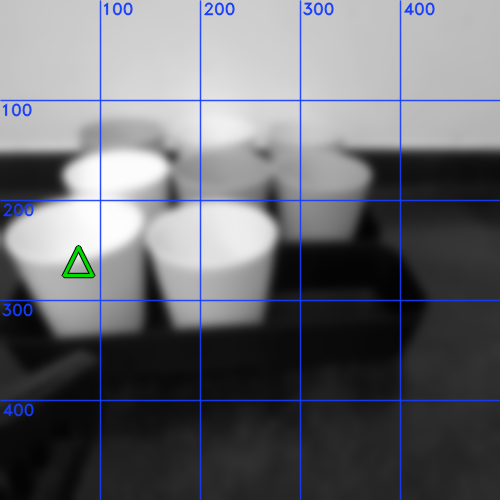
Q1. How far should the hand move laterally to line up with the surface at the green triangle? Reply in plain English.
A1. Close to 12.1cm to the left.

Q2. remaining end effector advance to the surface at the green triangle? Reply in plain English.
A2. Roughly 13.0cm.

